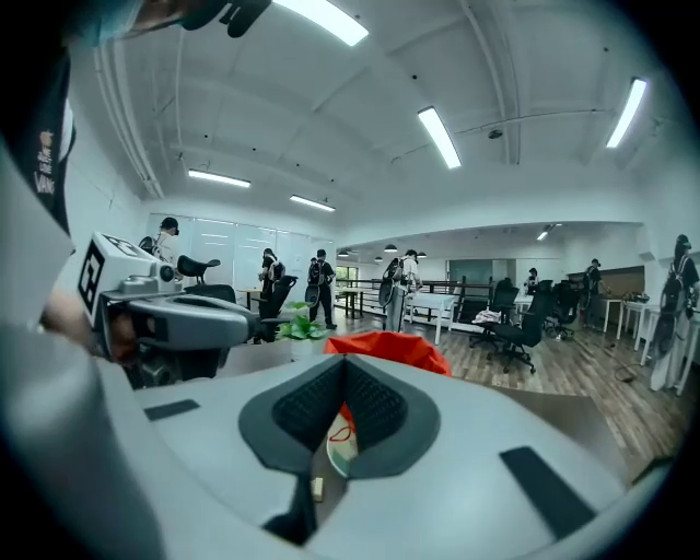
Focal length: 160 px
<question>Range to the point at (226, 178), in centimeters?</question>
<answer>240.0 cm</answer>
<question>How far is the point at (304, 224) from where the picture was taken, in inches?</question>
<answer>194.4 in</answer>
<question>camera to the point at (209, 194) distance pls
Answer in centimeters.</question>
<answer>309.0 cm</answer>
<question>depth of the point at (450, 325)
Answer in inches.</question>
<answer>116.0 in</answer>
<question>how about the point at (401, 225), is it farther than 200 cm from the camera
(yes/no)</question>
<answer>Yes</answer>
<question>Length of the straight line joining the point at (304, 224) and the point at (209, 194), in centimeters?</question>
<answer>278.9 cm</answer>
